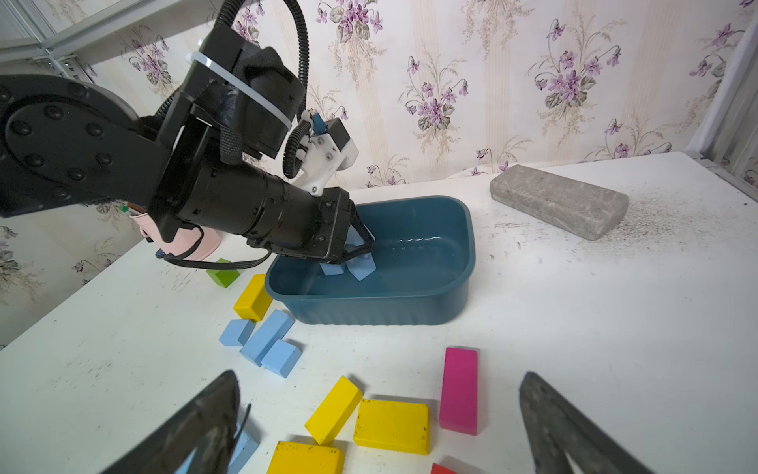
how far forward along the gripper's pointing direction is the small blue cube at <282, 356> relative to the finger tips
Measure in millimeters. A rough figure will do. Answer in JSON.
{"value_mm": 145}
Say whether the arm needs to shift left or right to align with the small blue cube at <282, 356>. Answer in JSON.
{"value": "left"}
How much more forward travel do the fingers need to be level with the pink block at <459, 403>, in millimeters? A rough figure will do. Answer in JSON.
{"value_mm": 78}
Must the end effector translate rightward to align with the pink block at <459, 403>? Answer in JSON.
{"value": true}
